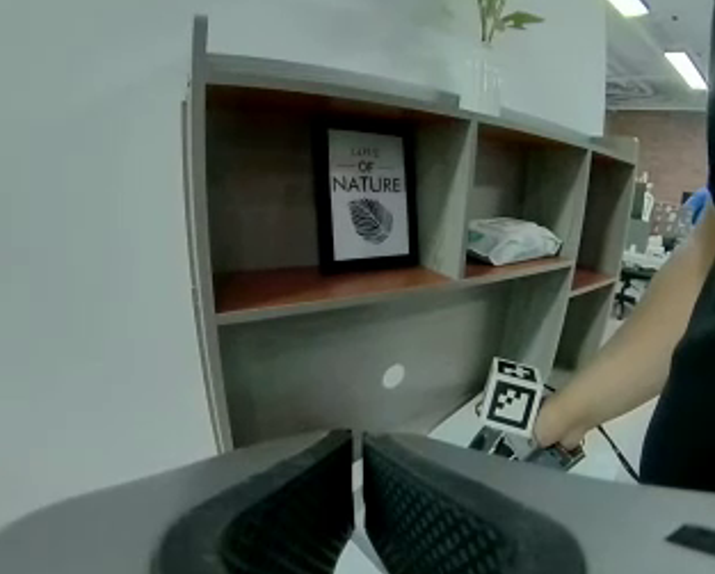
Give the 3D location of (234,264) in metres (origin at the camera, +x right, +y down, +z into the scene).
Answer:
(-0.159, -0.029, 0.430)

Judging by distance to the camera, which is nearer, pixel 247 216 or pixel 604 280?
pixel 247 216

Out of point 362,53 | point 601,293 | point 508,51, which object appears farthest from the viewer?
point 601,293

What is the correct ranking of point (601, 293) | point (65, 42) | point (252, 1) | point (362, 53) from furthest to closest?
point (601, 293) → point (362, 53) → point (252, 1) → point (65, 42)

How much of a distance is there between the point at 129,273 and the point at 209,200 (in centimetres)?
13.0

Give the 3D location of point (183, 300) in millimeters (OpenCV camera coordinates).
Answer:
(-217, 19, 407)

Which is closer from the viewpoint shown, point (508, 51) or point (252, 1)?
point (252, 1)

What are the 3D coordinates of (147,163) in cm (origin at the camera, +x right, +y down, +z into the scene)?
(-23.8, -13.7, 34.0)

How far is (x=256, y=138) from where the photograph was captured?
39.4 centimetres

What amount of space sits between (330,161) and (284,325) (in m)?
0.239

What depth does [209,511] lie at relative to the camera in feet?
0.207

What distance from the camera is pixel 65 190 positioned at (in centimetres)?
30.5

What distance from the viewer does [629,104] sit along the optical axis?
3947 mm

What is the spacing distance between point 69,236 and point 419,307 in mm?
530

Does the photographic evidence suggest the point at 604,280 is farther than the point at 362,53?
Yes

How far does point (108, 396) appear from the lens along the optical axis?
1.278 ft

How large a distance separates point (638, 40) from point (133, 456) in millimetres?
4694

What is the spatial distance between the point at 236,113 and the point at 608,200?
0.824 metres

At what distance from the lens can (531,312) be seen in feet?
2.254

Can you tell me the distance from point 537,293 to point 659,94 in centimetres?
558.4

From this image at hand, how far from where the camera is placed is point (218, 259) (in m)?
0.418

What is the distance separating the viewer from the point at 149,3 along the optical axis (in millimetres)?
282

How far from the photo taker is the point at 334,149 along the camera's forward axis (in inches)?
16.90
